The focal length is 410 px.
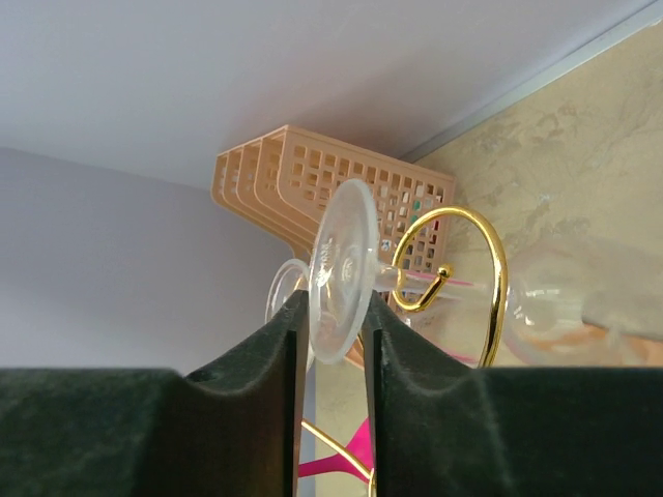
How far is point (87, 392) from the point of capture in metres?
0.034

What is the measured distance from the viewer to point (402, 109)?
60.6cm

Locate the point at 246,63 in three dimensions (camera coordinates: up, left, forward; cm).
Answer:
(24.1, 11.7, 51.2)

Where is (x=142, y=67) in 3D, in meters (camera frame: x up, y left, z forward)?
(0.238, 0.250, 0.514)

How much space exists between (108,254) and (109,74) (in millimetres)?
358

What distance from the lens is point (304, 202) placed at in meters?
0.478

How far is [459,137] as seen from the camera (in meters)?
0.604

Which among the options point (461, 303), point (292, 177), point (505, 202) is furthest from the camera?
point (461, 303)

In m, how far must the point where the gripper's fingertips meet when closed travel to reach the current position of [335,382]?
0.698

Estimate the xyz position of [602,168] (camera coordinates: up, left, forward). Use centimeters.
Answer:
(9.0, -27.7, 42.2)

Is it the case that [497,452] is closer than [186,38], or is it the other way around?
[497,452]

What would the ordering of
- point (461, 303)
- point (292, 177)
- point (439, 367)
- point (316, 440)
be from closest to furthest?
point (439, 367) → point (292, 177) → point (461, 303) → point (316, 440)

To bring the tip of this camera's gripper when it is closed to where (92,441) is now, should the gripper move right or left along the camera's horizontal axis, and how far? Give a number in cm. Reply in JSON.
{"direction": "left", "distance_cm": 1.8}

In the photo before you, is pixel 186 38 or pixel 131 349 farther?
pixel 131 349

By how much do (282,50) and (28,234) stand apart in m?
0.557

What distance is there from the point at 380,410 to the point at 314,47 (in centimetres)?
48.4

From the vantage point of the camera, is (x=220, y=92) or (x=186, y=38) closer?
(x=186, y=38)

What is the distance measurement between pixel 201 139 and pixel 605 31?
580mm

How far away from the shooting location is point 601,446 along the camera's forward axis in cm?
3.1

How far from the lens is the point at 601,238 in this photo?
0.414 meters

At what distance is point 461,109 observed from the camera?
1.961 feet

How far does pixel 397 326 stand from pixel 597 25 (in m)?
0.508

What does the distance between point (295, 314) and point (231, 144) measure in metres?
0.647

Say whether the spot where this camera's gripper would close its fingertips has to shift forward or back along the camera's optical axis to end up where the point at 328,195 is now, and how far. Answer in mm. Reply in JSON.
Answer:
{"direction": "forward", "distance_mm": 346}

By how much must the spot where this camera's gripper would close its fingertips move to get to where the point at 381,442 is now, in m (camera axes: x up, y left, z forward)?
(-0.028, -0.011, -0.056)

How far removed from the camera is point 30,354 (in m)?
0.674

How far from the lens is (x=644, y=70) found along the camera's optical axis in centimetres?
40.0
